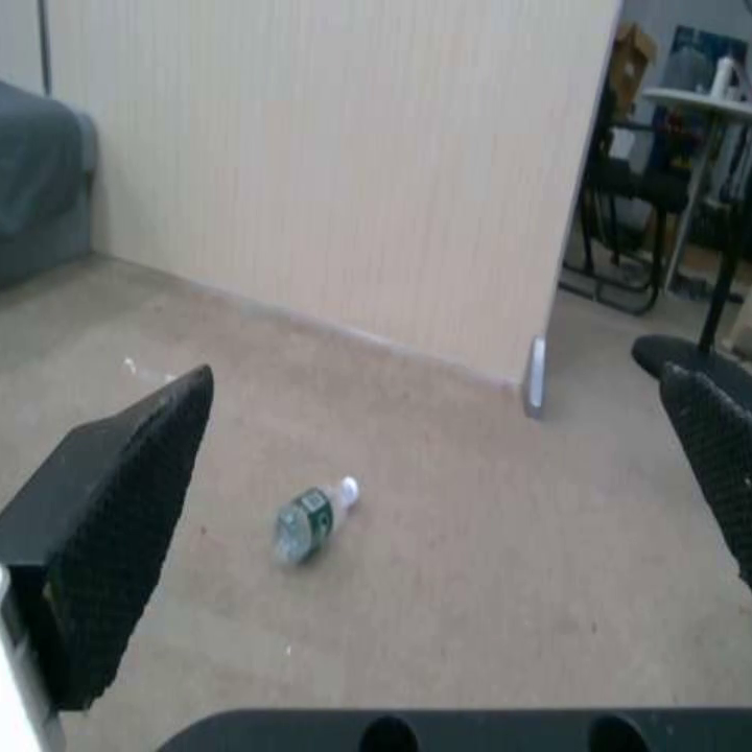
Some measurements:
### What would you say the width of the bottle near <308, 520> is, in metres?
around 0.066 metres

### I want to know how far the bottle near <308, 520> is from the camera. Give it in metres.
around 0.669 metres

